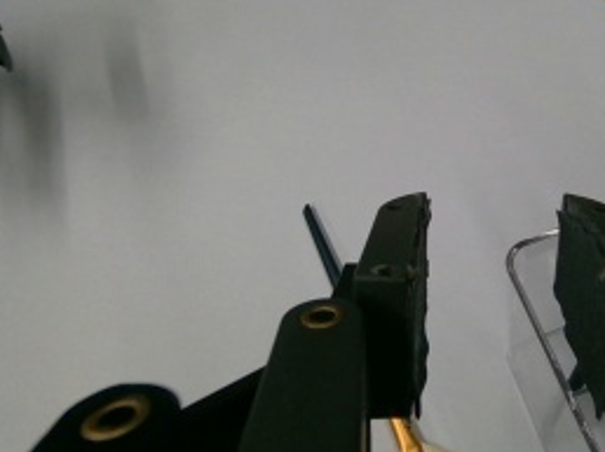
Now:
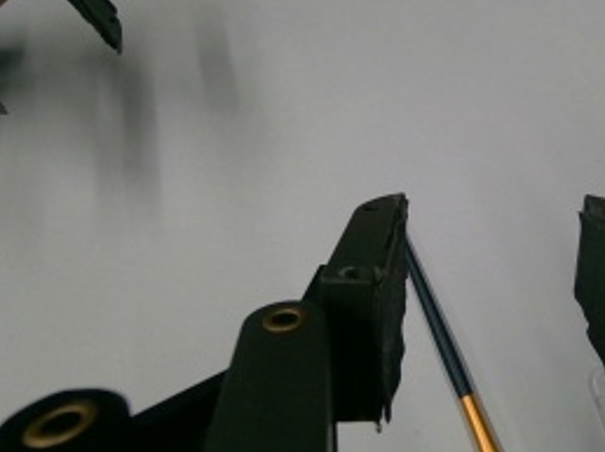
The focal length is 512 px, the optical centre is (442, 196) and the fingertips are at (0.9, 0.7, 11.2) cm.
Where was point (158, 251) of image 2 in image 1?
[67, 263]
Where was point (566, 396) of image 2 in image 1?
[486, 374]
